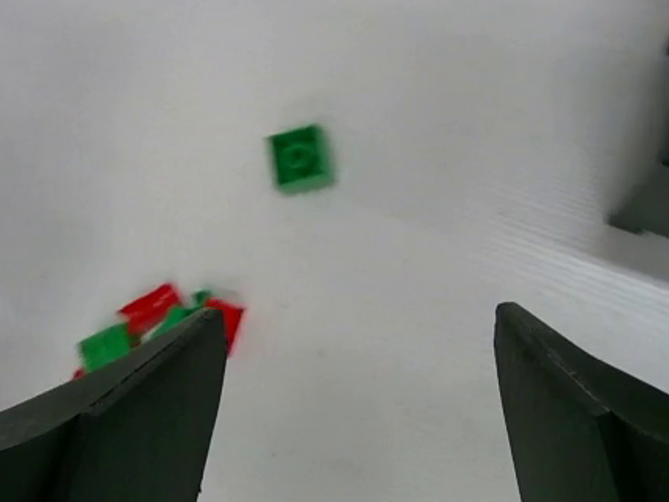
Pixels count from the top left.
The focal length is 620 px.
[request] How much lateral travel brings the tool tip in line with the glossy green square brick located at (x=300, y=152)? No need to be exact.
[reply] 4 centimetres left
[request] How much lateral travel brings the tool tip in line with the green lego located at (x=108, y=344)? No need to be exact.
[reply] 16 centimetres left
[request] how much further forward from the jaw tips to the glossy green square brick located at (x=300, y=152)
No need to be exact.
[reply] 18 centimetres
[request] Along the line the hand is pointing, how far ahead of the fingertips does the green lego located at (x=108, y=344) lie? No need to be exact.
[reply] 11 centimetres
